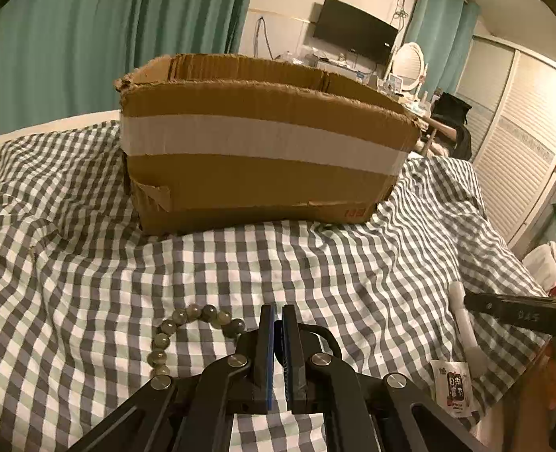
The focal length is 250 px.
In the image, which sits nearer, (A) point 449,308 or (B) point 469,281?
(A) point 449,308

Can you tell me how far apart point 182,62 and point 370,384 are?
40.2cm

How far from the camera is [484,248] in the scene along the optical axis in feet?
0.870

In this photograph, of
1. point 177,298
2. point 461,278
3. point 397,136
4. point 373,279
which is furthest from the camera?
point 461,278

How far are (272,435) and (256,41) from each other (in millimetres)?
2175

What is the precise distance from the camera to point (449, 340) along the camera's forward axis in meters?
0.195

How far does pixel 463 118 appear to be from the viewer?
1686 millimetres

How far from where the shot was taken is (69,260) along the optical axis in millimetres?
164

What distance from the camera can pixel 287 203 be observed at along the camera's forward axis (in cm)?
23.7

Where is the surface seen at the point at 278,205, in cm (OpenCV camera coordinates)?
(0.1, -2.0, 23.5)

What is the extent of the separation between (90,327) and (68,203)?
0.178 metres

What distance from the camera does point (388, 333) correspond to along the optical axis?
19.4cm

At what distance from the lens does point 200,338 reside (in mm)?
161

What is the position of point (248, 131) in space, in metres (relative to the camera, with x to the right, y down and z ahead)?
(-0.021, -0.070, 0.173)

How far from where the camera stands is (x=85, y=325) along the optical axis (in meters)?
0.134

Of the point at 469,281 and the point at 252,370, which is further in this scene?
the point at 469,281

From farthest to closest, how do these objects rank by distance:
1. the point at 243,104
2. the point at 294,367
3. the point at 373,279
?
1. the point at 373,279
2. the point at 243,104
3. the point at 294,367

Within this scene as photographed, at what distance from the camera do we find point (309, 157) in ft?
0.676

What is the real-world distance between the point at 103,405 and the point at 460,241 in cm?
48.0

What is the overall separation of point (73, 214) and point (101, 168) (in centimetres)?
10.2

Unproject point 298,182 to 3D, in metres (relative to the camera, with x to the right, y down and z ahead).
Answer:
(0.019, -0.040, 0.222)

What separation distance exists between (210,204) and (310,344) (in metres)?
0.155

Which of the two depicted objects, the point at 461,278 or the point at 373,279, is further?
the point at 461,278
